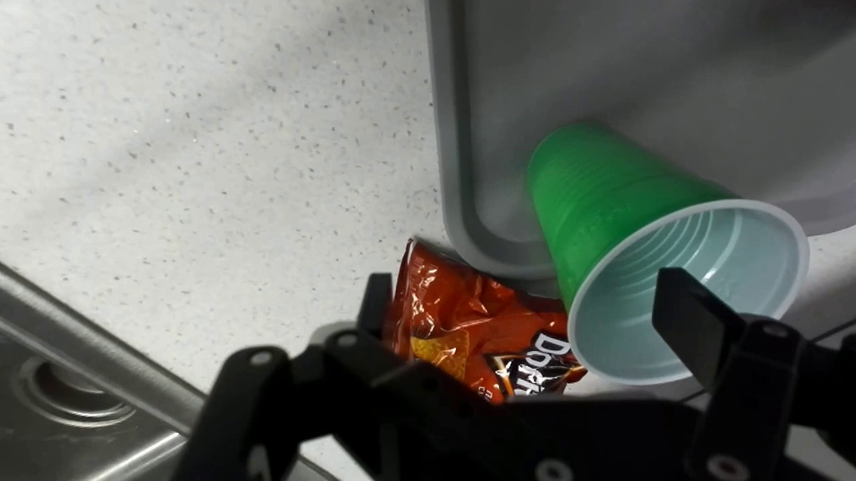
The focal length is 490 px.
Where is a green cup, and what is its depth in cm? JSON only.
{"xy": [634, 218], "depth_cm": 17.1}
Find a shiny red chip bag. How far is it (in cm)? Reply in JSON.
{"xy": [468, 325], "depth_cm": 28.8}
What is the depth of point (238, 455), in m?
0.079
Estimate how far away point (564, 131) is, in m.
0.262
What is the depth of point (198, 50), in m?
0.227
